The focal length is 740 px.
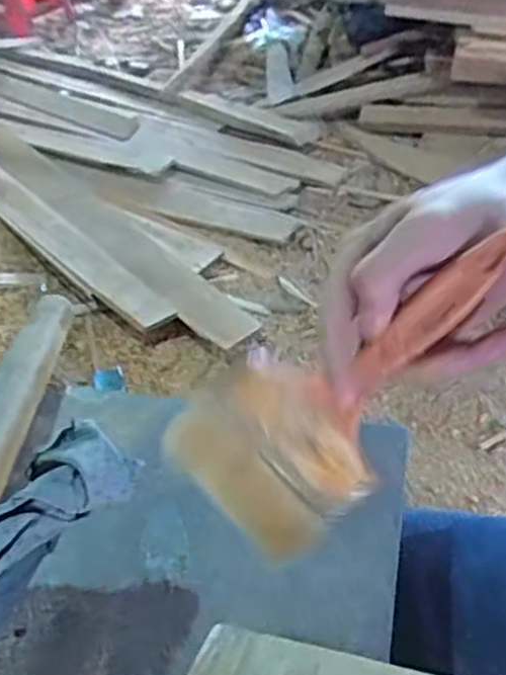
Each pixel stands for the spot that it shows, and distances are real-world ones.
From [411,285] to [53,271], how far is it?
1.72 m

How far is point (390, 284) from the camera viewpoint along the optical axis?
327 mm

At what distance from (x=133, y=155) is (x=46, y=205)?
38.9 cm

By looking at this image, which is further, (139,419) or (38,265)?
(38,265)

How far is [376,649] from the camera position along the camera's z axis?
36.1 cm

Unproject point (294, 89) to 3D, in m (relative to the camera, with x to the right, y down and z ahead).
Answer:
(0.143, -0.823, 2.547)

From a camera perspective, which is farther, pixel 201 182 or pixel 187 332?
pixel 201 182

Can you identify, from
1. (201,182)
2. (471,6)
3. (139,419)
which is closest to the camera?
(139,419)

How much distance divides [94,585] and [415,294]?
236mm

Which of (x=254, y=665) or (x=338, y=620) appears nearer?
(x=254, y=665)

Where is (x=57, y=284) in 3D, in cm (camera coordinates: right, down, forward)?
(-49.7, -13.0, 191.2)

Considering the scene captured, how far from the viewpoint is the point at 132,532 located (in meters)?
0.42

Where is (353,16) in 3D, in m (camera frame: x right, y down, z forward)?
(0.324, -1.017, 2.446)

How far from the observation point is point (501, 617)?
1.329ft

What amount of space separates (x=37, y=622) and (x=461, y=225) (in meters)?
0.29

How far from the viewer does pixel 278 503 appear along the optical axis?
36.2cm

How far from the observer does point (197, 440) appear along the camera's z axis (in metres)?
0.37

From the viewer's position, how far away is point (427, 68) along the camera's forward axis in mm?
2340

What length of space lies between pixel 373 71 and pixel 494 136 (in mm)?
486

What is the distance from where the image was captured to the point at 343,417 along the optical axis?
343 millimetres

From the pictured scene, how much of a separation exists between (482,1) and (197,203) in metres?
0.92

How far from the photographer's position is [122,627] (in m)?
0.38

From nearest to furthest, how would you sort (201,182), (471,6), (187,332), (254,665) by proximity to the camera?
(254,665), (187,332), (471,6), (201,182)
